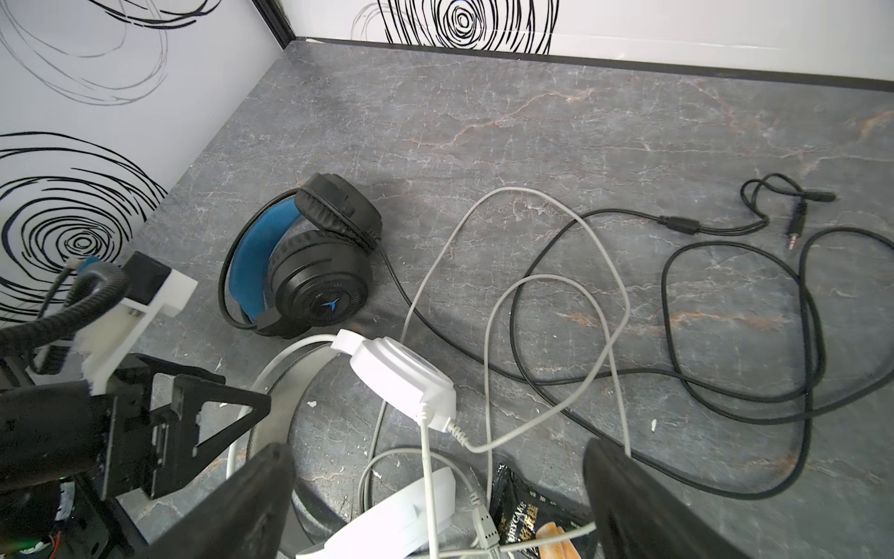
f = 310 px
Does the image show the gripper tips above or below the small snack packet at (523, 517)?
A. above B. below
A.
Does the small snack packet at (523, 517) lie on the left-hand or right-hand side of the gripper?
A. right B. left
A.
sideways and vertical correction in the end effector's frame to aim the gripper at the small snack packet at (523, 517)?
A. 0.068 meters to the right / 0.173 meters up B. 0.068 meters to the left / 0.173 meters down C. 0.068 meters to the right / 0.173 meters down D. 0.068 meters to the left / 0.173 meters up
C.
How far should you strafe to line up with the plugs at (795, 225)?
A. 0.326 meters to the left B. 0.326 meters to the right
B.
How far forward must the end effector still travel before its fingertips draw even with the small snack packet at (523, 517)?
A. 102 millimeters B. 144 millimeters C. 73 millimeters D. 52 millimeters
C.
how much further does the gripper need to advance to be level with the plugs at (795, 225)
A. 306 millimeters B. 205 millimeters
B.
